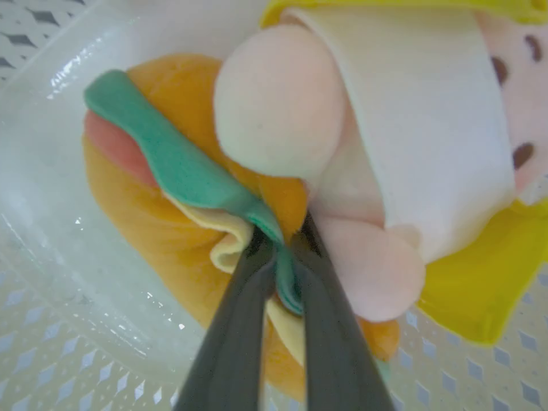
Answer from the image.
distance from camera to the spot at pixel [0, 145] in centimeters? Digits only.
13.3

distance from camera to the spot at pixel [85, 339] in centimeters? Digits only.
16.2

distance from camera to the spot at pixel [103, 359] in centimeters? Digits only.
16.3

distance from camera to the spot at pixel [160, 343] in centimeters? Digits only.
17.9

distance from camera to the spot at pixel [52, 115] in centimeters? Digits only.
12.8

